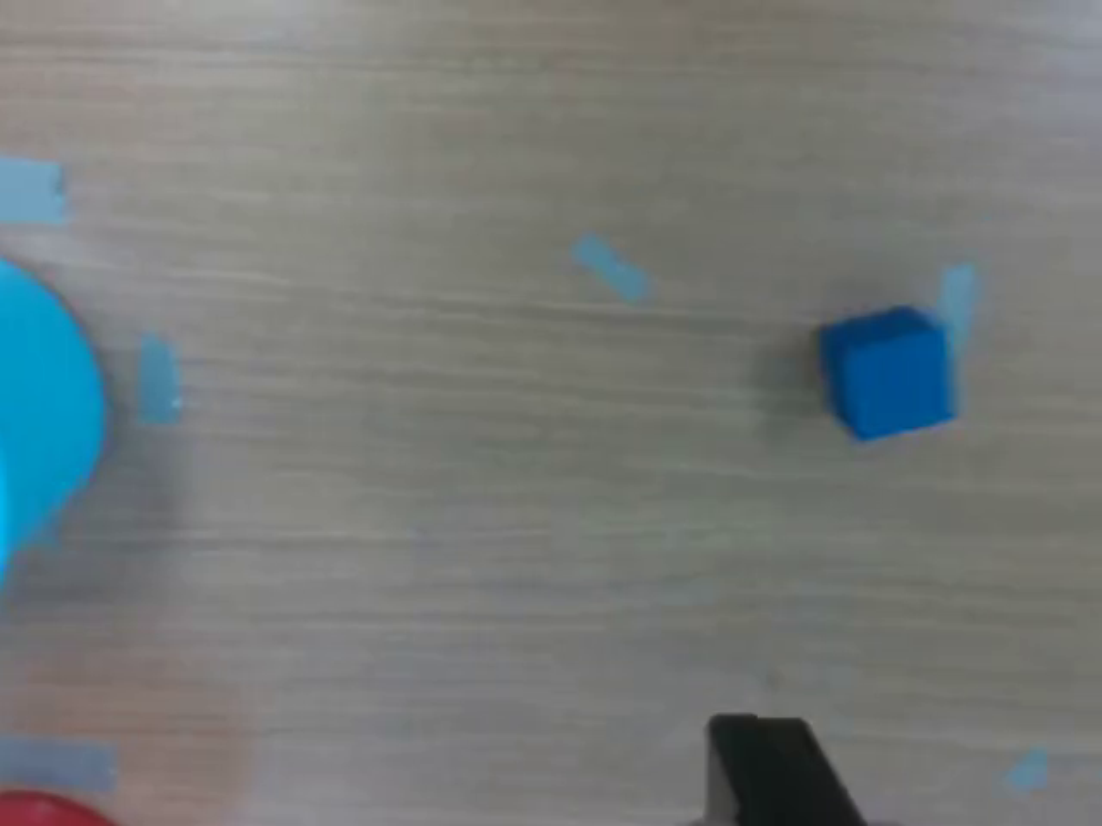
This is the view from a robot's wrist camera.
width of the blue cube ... 31 millimetres
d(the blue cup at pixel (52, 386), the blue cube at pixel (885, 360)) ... 205 millimetres
